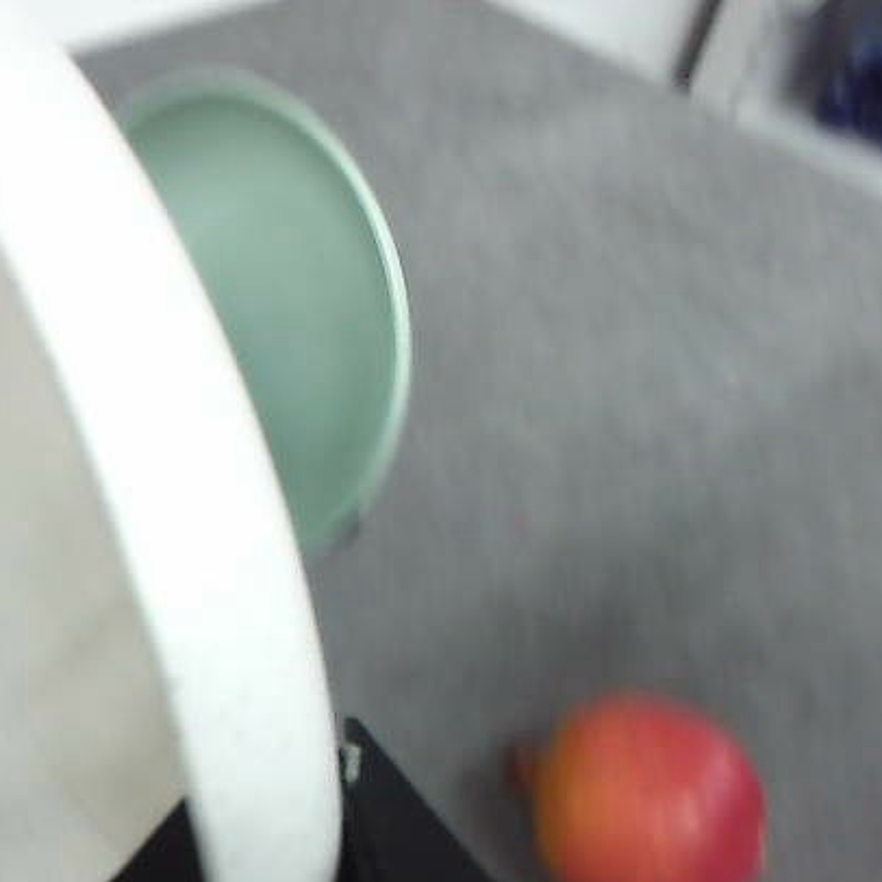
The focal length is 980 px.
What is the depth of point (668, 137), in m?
0.756
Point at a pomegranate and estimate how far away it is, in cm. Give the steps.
Location: (646, 794)
Opposite edges: (546, 862), (748, 761)
Size in pixels = √((748 − 546)² + (862 − 761)²) = 226 px
Actual size ≈ 8.0 cm
Distance from the camera = focal length × actual size / size in pixels = 980 × 8.0 / 226 = 34.7 cm
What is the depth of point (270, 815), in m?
0.085
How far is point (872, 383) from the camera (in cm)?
59.2
